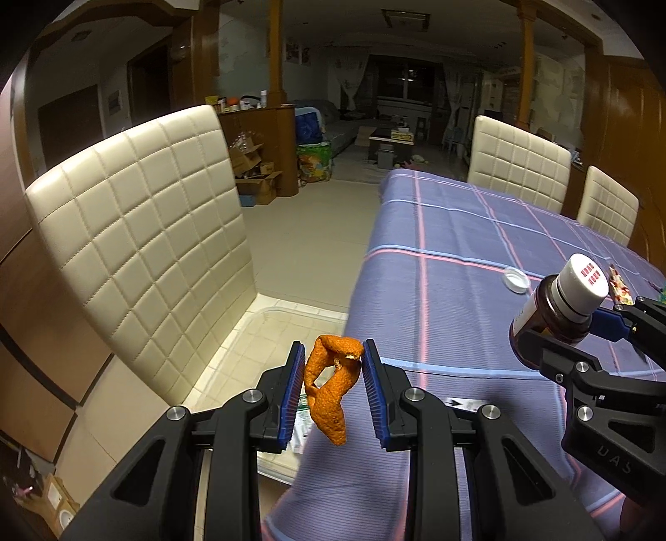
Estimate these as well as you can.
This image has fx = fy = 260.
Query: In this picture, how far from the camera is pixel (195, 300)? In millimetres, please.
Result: 458 millimetres
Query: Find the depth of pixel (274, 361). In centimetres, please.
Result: 50.1 centimetres
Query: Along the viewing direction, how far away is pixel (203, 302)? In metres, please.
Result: 0.480 metres
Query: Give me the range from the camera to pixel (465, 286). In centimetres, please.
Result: 27.4 centimetres
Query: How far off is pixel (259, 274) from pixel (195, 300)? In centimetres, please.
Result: 104.7 centimetres
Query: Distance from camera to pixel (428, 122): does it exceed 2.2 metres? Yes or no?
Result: Yes
